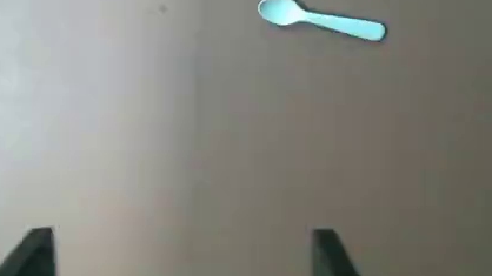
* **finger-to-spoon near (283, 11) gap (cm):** 43.6
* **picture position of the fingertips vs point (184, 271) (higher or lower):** higher
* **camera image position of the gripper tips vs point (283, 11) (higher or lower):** lower
